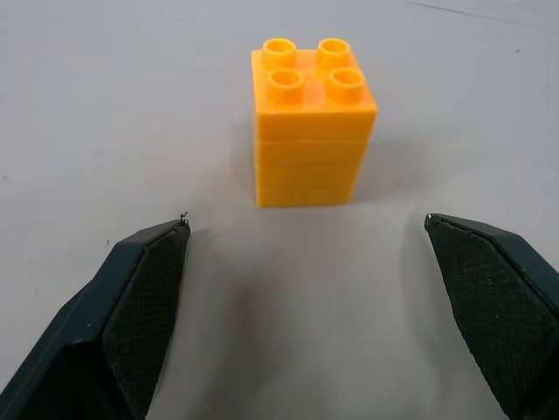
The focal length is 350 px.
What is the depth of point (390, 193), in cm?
11.6
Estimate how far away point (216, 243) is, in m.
0.102
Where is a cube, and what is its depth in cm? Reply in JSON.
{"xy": [312, 130], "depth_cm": 8.8}
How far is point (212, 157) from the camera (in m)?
0.121
